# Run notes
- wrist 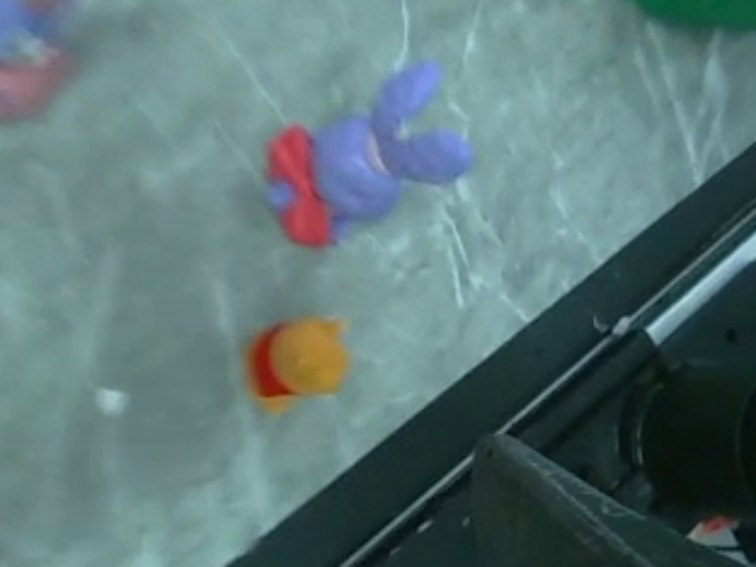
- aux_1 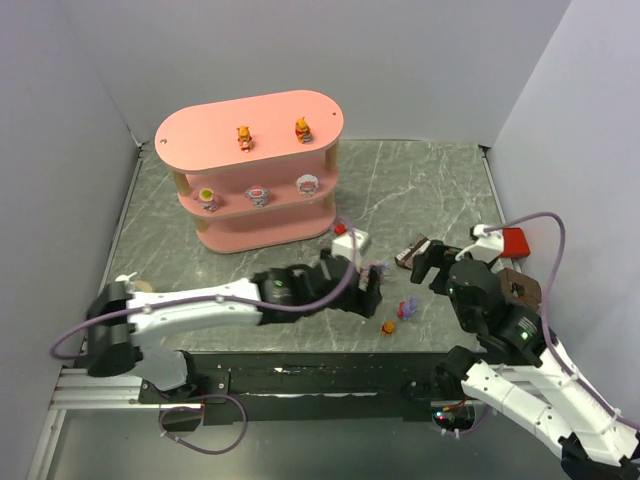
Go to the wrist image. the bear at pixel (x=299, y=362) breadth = 2.6cm.
